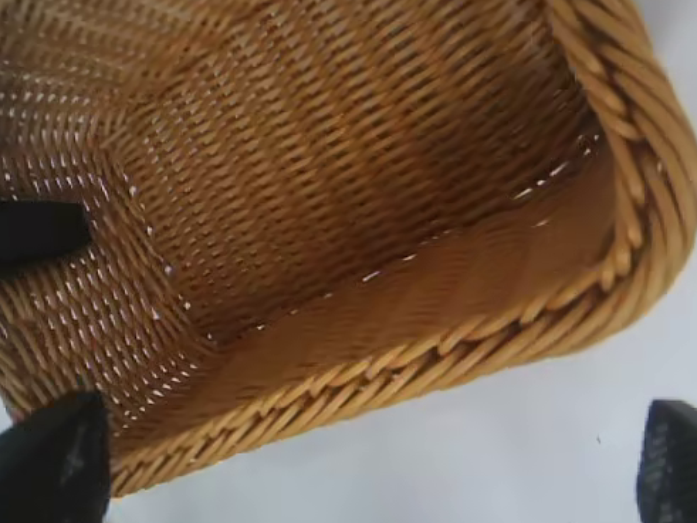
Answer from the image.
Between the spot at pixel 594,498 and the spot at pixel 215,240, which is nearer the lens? the spot at pixel 594,498
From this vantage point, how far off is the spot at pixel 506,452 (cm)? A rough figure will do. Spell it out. thirty centimetres
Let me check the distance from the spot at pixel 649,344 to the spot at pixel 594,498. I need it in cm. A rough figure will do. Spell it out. seven centimetres
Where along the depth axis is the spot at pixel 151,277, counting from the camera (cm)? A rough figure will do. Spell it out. thirty-six centimetres
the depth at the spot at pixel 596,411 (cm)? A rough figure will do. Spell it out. twenty-seven centimetres
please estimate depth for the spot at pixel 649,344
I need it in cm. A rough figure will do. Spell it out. twenty-six centimetres
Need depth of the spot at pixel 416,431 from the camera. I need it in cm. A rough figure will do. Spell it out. thirty-three centimetres
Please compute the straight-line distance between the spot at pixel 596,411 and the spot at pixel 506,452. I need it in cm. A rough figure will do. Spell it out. five centimetres
